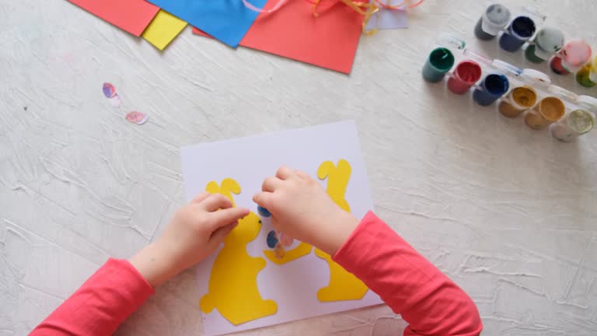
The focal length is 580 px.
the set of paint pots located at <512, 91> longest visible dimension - 19.0 cm
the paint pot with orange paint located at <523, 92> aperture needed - 3.3 cm
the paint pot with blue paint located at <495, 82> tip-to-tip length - 5.5 cm
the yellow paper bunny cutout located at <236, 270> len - 14.7 cm
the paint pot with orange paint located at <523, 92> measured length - 6.2 cm
